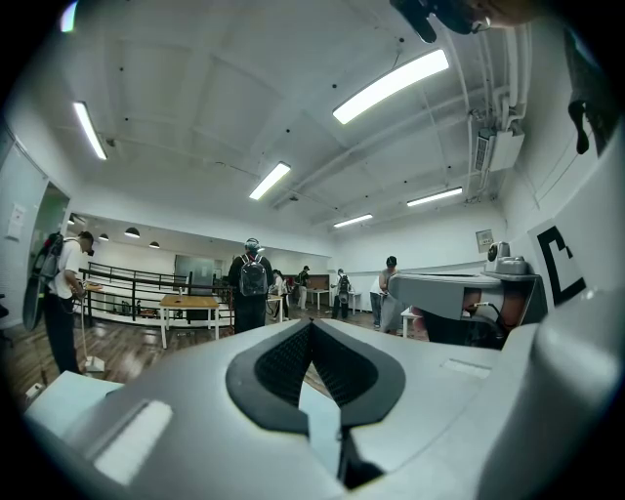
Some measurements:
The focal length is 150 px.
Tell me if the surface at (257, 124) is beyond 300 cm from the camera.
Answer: no
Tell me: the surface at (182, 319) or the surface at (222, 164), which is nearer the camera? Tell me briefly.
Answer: That would be the surface at (222, 164).
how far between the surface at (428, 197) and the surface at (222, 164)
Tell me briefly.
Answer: Around 385 cm.
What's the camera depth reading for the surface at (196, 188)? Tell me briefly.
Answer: About 287 cm from the camera.
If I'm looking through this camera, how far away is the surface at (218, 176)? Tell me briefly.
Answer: Approximately 294 cm.
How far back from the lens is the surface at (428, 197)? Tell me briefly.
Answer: 249 cm, roughly.
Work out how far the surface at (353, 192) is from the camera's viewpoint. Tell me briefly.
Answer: It's 351 cm away.
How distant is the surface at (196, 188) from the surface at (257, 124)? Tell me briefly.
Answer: Roughly 218 cm in a straight line.
